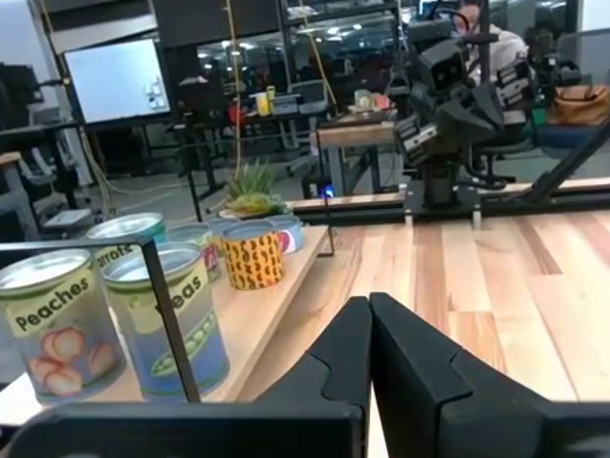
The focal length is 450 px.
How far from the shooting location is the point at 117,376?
14.21 inches

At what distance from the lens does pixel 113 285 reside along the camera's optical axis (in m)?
0.30

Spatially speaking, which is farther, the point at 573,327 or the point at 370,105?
the point at 370,105

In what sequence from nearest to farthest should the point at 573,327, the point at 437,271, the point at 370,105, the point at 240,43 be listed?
the point at 573,327 < the point at 437,271 < the point at 370,105 < the point at 240,43

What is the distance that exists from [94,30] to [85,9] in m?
0.18

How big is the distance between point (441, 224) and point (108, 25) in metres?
4.48

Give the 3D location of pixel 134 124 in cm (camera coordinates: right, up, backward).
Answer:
(-163.3, 100.0, -442.9)

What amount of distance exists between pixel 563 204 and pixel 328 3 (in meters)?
3.72

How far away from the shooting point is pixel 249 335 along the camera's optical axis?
0.40 m

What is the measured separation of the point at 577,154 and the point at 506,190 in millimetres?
121

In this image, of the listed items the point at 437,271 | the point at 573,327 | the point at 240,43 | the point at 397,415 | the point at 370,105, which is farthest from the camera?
the point at 240,43

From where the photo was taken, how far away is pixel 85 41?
14.171ft

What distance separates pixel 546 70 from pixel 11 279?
6.862ft

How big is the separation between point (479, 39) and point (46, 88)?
4.51 meters

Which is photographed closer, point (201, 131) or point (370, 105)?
point (370, 105)

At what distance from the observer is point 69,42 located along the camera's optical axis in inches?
170.96

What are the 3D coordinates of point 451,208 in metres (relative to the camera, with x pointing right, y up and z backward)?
(0.237, 0.032, -0.719)

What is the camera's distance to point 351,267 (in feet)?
2.02

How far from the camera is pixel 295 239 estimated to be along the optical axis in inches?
22.62

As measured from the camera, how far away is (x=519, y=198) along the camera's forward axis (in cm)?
70.9

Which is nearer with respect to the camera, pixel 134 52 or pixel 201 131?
pixel 201 131

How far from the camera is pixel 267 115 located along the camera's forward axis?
3.63 meters

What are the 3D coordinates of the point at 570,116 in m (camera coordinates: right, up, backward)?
(1.681, 0.711, -2.783)
